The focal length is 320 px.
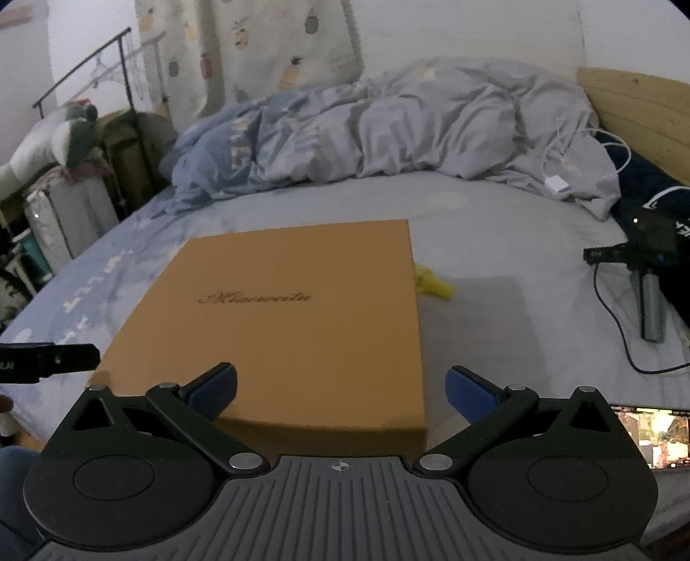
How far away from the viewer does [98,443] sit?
0.166 ft

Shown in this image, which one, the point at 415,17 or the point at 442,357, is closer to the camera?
the point at 442,357

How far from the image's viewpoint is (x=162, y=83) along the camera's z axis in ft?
4.169

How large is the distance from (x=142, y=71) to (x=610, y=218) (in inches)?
83.27

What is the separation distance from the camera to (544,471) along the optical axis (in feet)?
0.154

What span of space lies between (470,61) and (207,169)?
3.238 ft

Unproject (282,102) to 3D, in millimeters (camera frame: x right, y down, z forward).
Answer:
(-250, -792, 1180)

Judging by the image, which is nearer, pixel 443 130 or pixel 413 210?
pixel 413 210

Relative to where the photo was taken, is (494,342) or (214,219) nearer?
(494,342)

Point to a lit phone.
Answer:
(647, 436)

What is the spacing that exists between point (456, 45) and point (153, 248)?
1.350 metres

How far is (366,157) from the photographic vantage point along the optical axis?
89.5 cm

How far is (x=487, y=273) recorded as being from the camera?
1.528ft

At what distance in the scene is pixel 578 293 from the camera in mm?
392

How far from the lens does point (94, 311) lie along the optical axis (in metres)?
0.538

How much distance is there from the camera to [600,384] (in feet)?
0.888

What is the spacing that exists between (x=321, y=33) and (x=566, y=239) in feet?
4.141

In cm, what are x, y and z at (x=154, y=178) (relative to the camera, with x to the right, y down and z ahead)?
(-100.4, -61.1, 145.4)

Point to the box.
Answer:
[293, 310]
